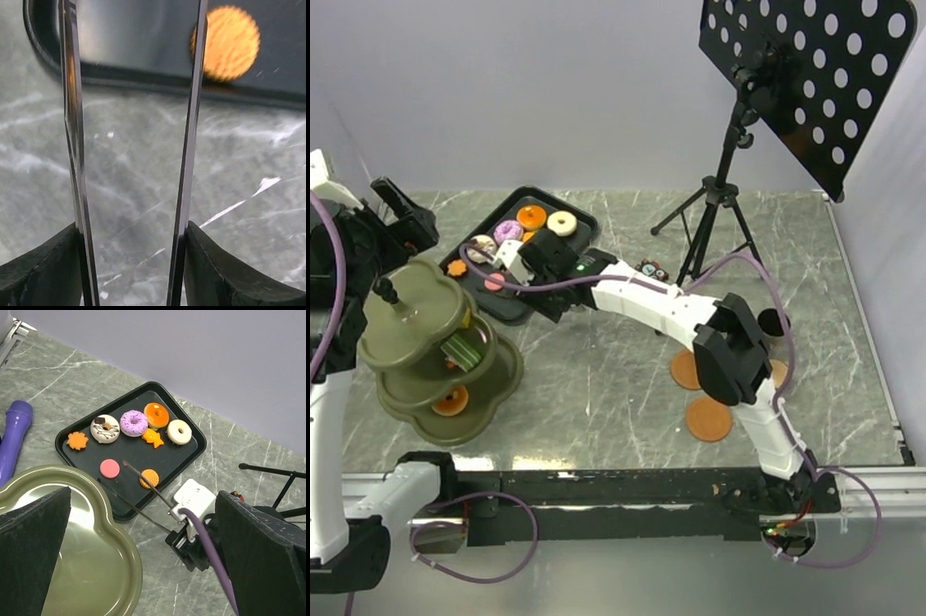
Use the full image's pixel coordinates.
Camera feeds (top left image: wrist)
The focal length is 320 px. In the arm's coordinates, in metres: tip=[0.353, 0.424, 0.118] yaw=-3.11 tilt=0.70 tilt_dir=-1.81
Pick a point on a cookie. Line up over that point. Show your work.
Cookie: pixel (232, 43)
Where the gripper would land: (112, 186)
Gap right in the image ≈ 0.083 m
Gap up in the image ≈ 0.100 m
Image right, in the arm's axes = (cos(yaw), sin(yaw)) = (cos(-3.11), sin(-3.11)) = (-1.000, -0.032)
Image up, in the arm's axes = (-sin(yaw), cos(yaw)) = (0.032, -1.000)
Move = gap right · image right + gap up · image up = 0.083 · (-1.000, -0.032) + 0.100 · (0.032, -1.000) = (-0.080, -0.103) m
New position = tip + move = (0.353, 0.424) + (-0.080, -0.103) = (0.273, 0.321) m
Length of the move = √((-0.080)² + (-0.103)²) = 0.130 m
Lined up before the move (within 0.02 m)? 0.130 ≥ 0.02, so no
